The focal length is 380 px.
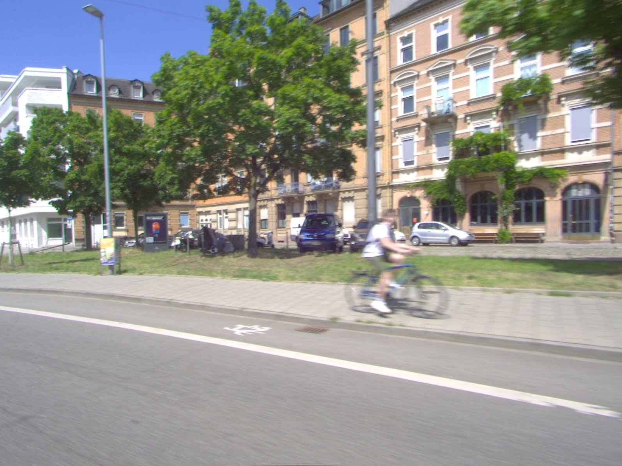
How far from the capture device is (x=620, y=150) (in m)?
20.9

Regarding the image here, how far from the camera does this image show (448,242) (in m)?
23.1

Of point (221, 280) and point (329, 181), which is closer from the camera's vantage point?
point (221, 280)

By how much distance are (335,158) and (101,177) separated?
50.6 ft

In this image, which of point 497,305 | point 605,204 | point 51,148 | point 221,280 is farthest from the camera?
point 51,148

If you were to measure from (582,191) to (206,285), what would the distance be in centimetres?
2208

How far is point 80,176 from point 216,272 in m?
20.2

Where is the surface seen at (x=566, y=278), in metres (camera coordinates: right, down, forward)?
(5.55, 0.95, 8.52)

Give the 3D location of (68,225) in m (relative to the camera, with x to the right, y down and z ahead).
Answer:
(-25.90, -0.80, 39.76)

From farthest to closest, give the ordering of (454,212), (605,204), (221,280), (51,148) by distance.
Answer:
(454,212) > (51,148) > (605,204) > (221,280)

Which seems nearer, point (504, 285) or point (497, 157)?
point (504, 285)

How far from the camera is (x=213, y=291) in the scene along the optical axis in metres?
9.30

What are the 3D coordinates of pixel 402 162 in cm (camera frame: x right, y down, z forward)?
(679, -509, 2901)

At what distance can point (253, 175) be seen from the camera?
1686 cm

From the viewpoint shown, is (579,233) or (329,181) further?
(329,181)

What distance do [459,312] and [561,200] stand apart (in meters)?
20.3

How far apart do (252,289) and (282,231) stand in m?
27.9

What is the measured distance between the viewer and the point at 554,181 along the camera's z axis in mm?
22560

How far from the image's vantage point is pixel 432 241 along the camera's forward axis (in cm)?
2370

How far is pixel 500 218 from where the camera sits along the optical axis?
81.2 feet

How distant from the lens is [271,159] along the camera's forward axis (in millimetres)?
17072

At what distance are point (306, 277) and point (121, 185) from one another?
16.7 meters

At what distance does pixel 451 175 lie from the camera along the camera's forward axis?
2543cm
